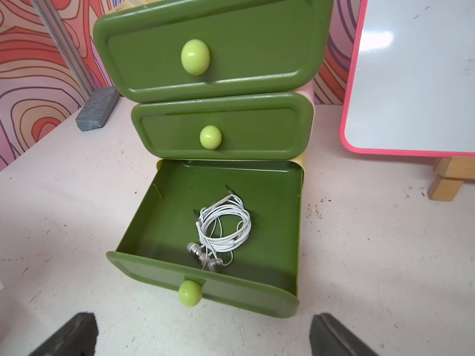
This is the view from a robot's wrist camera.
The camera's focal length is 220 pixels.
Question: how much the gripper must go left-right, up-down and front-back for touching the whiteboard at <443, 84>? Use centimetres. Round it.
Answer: right by 24; up by 8; forward by 19

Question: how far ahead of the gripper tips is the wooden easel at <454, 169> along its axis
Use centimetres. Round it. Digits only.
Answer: 17

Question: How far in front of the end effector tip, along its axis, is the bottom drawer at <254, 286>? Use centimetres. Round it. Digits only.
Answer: 8

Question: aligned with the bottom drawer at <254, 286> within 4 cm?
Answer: No.

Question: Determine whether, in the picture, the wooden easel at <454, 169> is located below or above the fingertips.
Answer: Above.

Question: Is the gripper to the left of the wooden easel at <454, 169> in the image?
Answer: Yes.

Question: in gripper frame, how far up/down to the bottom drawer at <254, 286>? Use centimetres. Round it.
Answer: down by 6

